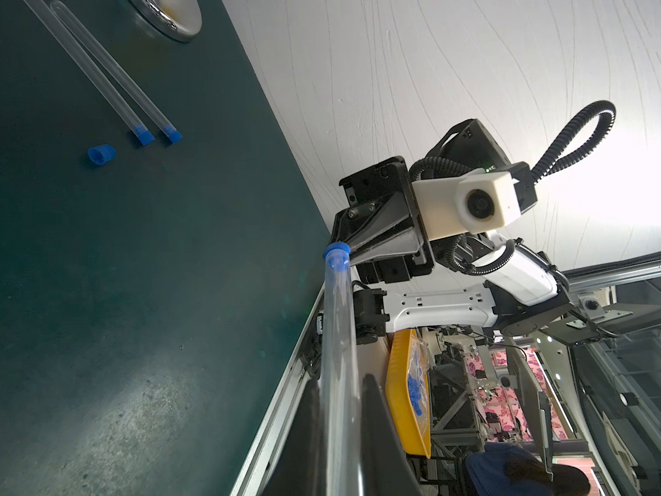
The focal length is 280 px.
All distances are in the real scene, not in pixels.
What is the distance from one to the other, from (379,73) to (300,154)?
270 millimetres

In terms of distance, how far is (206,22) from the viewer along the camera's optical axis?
53.1 centimetres

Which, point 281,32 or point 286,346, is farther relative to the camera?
point 281,32

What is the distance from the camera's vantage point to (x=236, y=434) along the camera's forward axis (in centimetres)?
35.6

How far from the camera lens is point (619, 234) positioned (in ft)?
2.171

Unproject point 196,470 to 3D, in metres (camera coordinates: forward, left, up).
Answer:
(0.302, 0.141, -0.218)

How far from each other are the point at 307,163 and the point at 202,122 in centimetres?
34.6

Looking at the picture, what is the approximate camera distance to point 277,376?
0.447 meters

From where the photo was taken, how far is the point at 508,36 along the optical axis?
0.555 m

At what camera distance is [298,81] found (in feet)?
2.217

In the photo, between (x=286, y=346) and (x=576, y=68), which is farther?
(x=576, y=68)

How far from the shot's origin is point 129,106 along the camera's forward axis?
33.4cm

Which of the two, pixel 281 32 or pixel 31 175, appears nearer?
pixel 31 175

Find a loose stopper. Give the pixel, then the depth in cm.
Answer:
(101,155), 28.5 cm

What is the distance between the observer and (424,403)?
2.941 feet

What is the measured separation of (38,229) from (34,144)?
75mm

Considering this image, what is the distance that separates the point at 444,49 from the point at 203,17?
19.57 inches

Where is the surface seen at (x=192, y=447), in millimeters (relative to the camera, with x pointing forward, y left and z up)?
(304, 146, -197)
